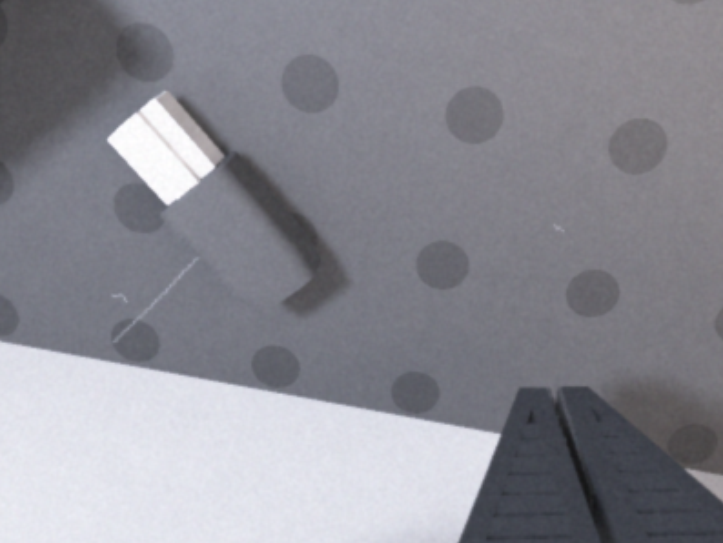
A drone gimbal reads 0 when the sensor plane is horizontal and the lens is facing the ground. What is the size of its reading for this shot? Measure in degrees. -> 25 degrees.
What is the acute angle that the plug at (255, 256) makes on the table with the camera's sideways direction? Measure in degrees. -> 51 degrees.
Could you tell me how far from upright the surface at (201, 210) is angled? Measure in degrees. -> 90 degrees.
